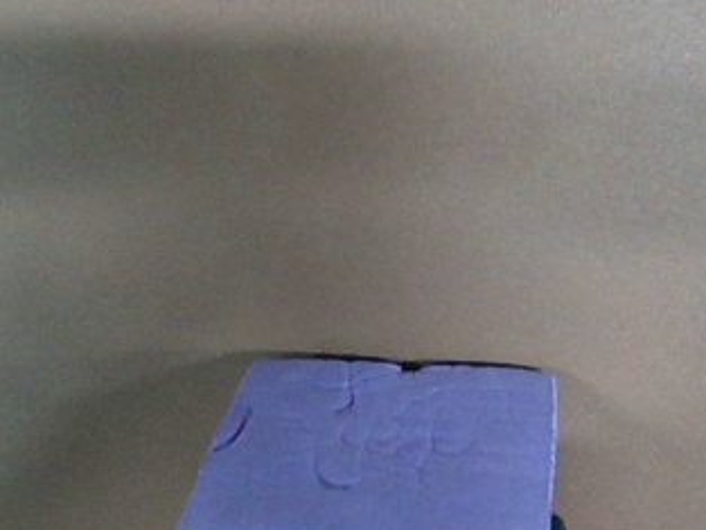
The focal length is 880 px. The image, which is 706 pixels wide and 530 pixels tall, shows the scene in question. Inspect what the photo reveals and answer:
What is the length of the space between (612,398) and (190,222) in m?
0.094

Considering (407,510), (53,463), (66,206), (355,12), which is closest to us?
(407,510)

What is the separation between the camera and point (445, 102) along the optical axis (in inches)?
6.55

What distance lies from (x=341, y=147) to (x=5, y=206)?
0.075 meters

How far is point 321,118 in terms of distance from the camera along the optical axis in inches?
6.79

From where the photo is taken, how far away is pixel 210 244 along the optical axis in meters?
0.185

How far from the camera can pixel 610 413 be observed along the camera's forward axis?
178mm

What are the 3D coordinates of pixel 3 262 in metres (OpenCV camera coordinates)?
(-0.075, -0.001, 0.197)

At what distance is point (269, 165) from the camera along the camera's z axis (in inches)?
6.99

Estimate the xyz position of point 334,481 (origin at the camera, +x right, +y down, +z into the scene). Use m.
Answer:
(-0.003, 0.034, 0.138)

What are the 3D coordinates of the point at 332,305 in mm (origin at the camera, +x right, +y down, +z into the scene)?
(-4, 8, 184)

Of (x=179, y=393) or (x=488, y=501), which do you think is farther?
(x=179, y=393)

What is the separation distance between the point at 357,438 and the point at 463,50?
7.4 centimetres

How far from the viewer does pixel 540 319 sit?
17.5 cm

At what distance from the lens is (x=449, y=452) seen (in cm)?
14.4

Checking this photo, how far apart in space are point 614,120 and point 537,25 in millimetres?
23

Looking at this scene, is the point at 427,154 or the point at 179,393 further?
the point at 179,393

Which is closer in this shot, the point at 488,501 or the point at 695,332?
the point at 488,501

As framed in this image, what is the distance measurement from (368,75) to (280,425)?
0.068 metres

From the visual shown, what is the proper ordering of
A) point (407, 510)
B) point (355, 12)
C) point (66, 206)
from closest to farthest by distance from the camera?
point (407, 510) → point (355, 12) → point (66, 206)

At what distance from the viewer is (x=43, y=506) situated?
0.703 ft

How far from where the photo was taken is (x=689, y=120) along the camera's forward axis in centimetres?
15.7

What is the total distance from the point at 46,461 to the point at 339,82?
11.3 cm
